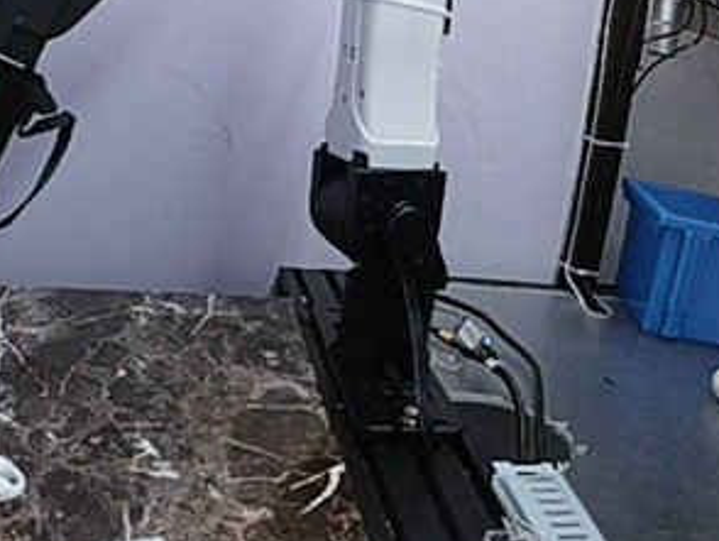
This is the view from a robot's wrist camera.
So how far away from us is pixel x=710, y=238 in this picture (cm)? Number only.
70.3

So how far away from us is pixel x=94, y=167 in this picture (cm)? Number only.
70.8

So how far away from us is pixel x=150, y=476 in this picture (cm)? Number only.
41.8

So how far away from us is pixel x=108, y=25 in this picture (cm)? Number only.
67.3

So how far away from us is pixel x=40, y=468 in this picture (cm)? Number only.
40.4

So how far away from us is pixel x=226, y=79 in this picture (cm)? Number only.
71.0

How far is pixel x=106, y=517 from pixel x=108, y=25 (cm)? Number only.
45.2

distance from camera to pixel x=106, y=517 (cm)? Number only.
37.6

